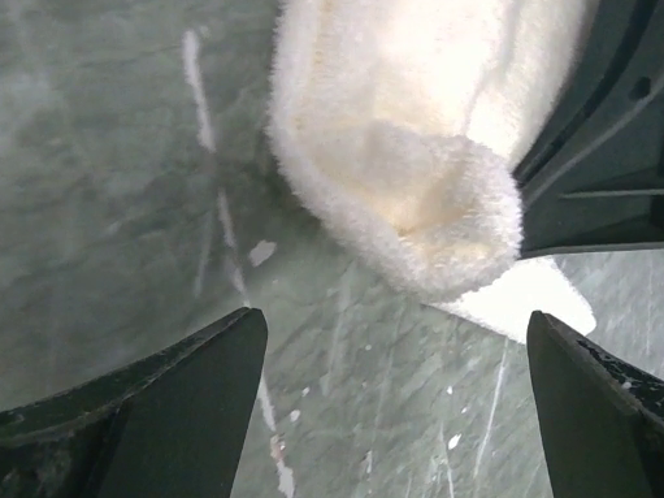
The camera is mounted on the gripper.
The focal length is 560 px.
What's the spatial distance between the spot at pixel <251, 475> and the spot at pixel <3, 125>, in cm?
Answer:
Somewhere around 12.5 centimeters.
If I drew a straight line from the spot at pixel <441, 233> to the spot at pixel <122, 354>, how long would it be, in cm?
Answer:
I'd say 9.0 centimeters.
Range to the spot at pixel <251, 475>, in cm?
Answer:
Looks like 19.0 centimeters.
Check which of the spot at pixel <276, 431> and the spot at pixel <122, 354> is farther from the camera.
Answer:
The spot at pixel <276, 431> is further away.
